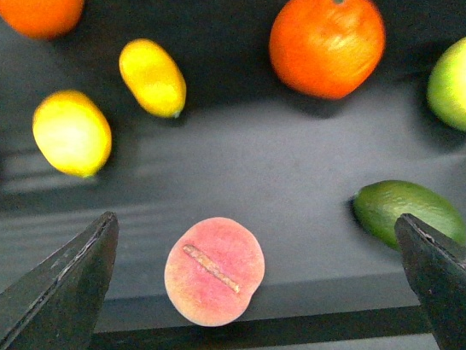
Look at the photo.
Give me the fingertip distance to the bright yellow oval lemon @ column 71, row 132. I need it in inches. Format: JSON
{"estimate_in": 9.1}
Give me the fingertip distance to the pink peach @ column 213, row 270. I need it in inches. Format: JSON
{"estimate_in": 6.5}
